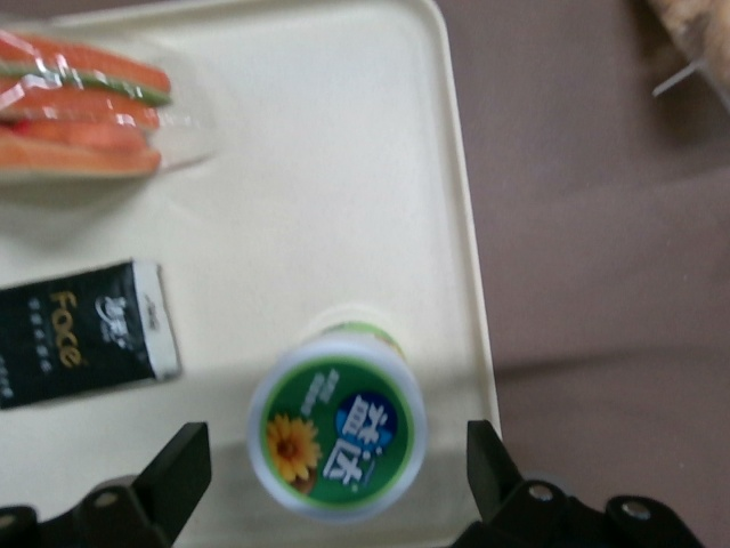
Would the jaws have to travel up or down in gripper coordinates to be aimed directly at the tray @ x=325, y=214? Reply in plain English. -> The gripper should go up.
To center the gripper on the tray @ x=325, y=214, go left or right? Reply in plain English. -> Left!
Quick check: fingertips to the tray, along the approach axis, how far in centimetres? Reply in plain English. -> 6.9 cm forward.
